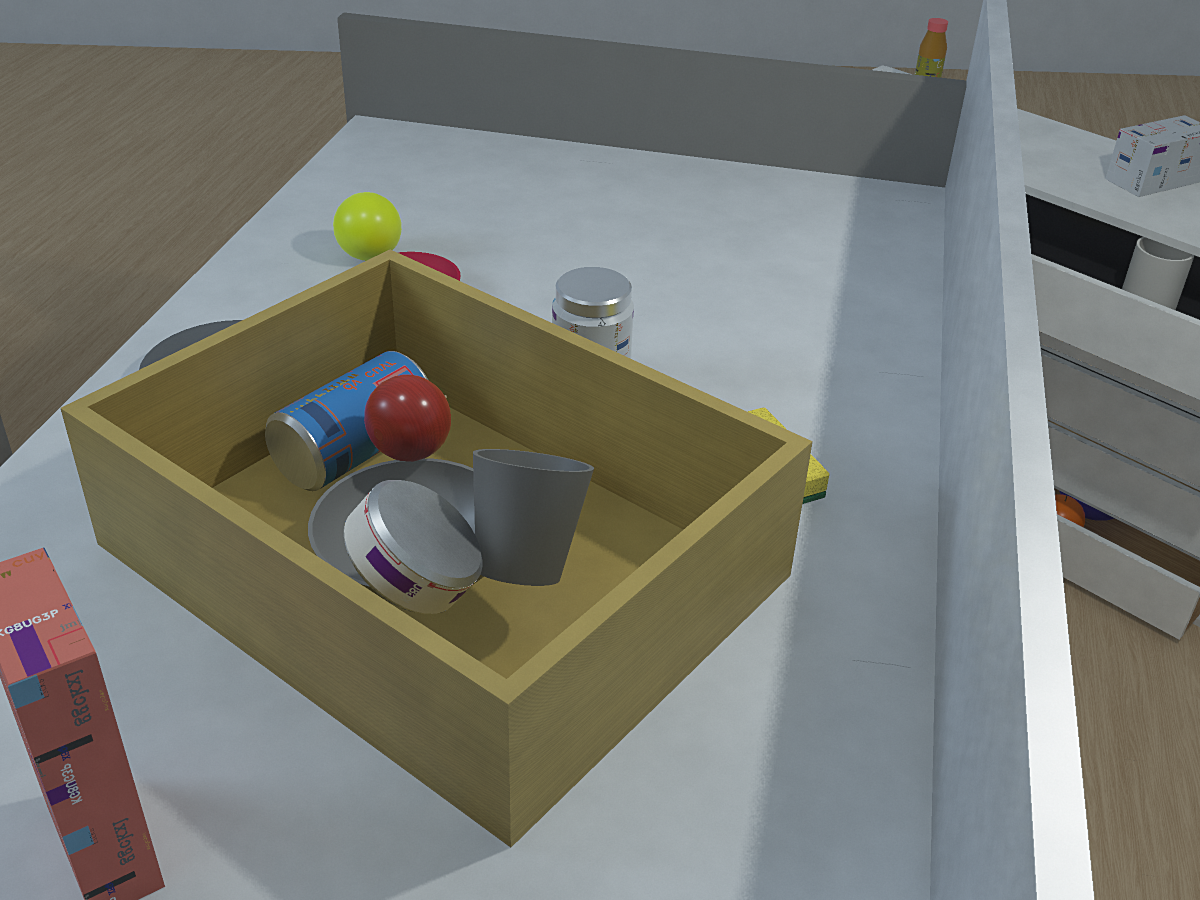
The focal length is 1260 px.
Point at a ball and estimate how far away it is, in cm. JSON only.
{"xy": [367, 225], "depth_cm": 121.6}
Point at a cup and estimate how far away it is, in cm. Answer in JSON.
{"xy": [526, 513], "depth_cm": 78.2}
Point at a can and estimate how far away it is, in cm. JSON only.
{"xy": [331, 424], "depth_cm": 93.4}
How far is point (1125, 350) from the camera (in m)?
1.614
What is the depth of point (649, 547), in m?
0.923
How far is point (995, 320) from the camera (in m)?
0.819
